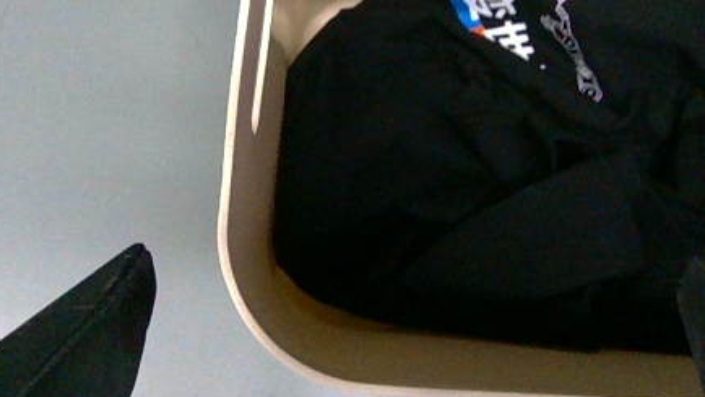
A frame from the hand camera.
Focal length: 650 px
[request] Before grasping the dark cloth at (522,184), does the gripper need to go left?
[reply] no
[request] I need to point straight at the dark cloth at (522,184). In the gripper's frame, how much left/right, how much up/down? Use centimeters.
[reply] Move the gripper 9.0 centimeters right and 14.0 centimeters down.
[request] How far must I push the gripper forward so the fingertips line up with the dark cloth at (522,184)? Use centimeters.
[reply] Around 24.2 centimeters to go.
